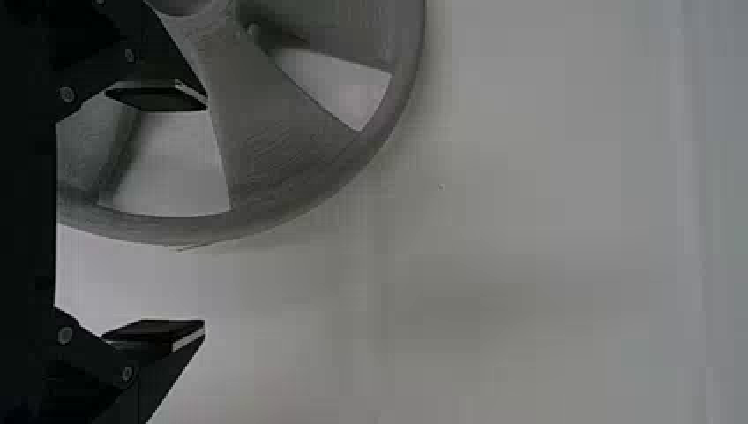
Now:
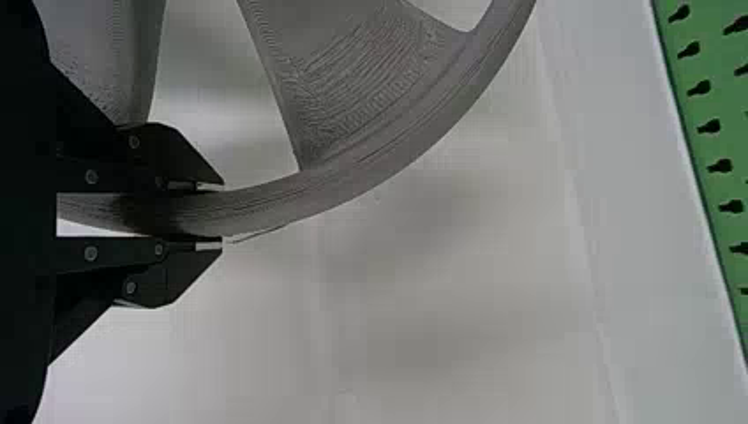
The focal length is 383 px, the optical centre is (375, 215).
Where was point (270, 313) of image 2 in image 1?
[312, 313]
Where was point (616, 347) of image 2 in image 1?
[719, 385]
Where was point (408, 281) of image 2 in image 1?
[473, 288]
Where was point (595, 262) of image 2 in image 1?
[706, 280]
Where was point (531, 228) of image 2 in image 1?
[630, 234]
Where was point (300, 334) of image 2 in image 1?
[344, 340]
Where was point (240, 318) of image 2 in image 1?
[278, 317]
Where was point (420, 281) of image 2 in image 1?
[487, 289]
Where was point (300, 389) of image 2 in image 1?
[340, 400]
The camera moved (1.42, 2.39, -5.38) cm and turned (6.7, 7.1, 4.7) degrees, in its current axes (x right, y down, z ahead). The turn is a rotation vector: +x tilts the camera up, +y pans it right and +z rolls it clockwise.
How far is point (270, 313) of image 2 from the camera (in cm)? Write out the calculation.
Same point in image 1: (312, 313)
Lens distortion: small
Corrected for the turn = (312, 313) rotated by (-6.7, -7.1, -4.7) degrees = (269, 373)
Parallax in y = 373 - 313 = 60 px
Pixels from centre = 373 - 215 = 158 px
Depth = (focal length * move down - pixels from centre * move ahead) / parallax = (383 * 2.39 - 158 * (-5.38)) / 60 = (915.37 - (-850.04)) / 60 = 1765.41 / 60 = 29.4 cm
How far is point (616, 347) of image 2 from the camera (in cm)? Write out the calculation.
Same point in image 1: (719, 385)
Lens distortion: small
Corrected for the turn = (719, 385) rotated by (-6.7, -7.1, -4.7) degrees = (670, 395)
Parallax in x = 670 - 616 = 54 px
Pixels from centre = 670 - 375 = 295 px
Depth = (focal length * move right - pixels from centre * move ahead) / parallax = (383 * 1.42 - 295 * (-5.38)) / 54 = (543.86 - (-1587.1)) / 54 = 2130.96 / 54 = 39.5 cm
